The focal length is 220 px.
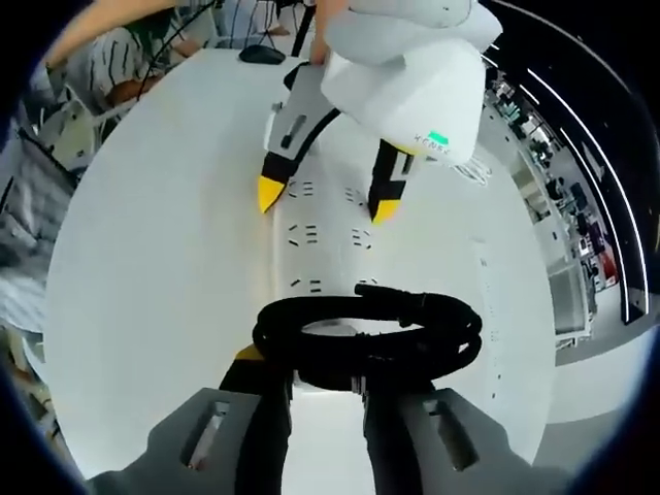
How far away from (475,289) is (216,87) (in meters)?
0.524

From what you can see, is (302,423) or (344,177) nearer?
(302,423)

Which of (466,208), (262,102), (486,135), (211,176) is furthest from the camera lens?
(486,135)

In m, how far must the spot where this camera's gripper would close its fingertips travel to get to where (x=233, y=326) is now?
0.092

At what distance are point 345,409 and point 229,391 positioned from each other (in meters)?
0.143

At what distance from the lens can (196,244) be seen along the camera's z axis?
0.165m

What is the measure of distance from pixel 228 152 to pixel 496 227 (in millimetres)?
525

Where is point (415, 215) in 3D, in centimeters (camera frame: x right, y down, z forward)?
(11.6, -4.3, 27.6)

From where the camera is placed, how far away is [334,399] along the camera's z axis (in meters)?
0.157

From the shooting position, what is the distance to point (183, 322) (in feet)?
0.455

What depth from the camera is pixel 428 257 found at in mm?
257

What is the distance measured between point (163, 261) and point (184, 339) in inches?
2.71

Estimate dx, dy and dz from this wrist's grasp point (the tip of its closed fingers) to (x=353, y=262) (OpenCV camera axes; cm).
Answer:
(0.9, -4.2, 5.4)

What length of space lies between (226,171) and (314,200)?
0.102m

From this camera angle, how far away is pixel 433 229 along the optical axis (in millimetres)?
282

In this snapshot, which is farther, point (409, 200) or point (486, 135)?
point (486, 135)

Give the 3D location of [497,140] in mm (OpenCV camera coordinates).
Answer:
(1813, -1144, 1602)

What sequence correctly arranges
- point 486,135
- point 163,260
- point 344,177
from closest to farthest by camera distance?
1. point 163,260
2. point 344,177
3. point 486,135

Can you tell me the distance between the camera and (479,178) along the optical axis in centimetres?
41.3

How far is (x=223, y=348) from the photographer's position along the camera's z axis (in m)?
0.144

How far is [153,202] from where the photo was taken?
0.524ft

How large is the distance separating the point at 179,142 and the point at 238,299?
0.198m

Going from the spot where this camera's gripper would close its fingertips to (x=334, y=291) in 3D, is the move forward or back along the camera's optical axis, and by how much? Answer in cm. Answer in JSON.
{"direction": "forward", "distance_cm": 3.5}

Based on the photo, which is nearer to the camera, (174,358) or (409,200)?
(174,358)

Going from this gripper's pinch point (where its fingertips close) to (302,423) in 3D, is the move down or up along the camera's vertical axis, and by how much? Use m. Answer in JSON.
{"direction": "down", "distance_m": 0.095}

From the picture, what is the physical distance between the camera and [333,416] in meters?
0.150

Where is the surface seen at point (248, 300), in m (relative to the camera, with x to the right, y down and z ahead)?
(-0.066, 0.044, 0.166)
